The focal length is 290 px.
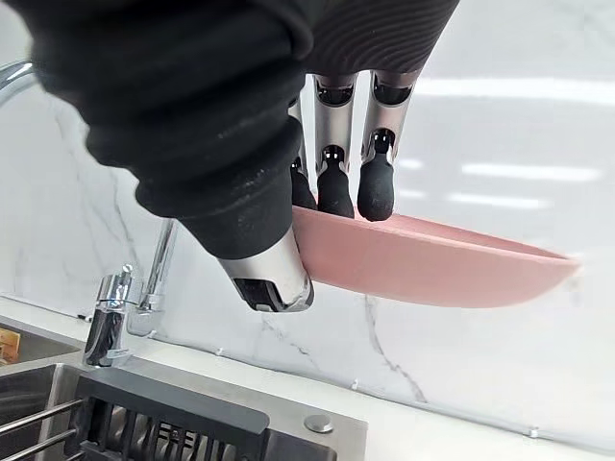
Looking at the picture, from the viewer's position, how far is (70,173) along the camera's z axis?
23.03 inches

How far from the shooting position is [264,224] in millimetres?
71

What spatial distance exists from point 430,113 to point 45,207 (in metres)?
0.74

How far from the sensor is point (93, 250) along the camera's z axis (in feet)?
1.79

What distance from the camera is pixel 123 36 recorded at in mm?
36

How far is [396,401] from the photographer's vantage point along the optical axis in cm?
36.0

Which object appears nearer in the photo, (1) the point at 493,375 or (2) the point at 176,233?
(1) the point at 493,375

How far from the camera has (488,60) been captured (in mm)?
405

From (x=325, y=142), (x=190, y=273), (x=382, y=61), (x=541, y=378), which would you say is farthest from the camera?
(x=190, y=273)

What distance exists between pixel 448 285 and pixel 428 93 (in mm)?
425

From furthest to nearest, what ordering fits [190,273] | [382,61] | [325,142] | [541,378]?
[190,273]
[541,378]
[325,142]
[382,61]

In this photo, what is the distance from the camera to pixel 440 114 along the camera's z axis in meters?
0.42

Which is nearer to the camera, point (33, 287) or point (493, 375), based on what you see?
point (493, 375)

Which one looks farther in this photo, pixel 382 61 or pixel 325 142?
pixel 325 142

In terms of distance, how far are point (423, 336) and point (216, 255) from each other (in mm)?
360

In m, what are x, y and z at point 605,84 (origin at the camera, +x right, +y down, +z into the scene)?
(0.396, -0.204, 0.362)

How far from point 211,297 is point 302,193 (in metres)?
0.37

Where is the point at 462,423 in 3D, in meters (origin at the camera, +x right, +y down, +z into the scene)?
(0.189, 0.210, 0.335)

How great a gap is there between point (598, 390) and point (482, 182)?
270 millimetres

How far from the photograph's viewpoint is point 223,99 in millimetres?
47

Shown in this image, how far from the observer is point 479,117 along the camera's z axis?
402 millimetres

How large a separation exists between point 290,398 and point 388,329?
0.15 meters

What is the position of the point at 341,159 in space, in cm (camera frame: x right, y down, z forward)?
(2.2, -4.3, 15.3)
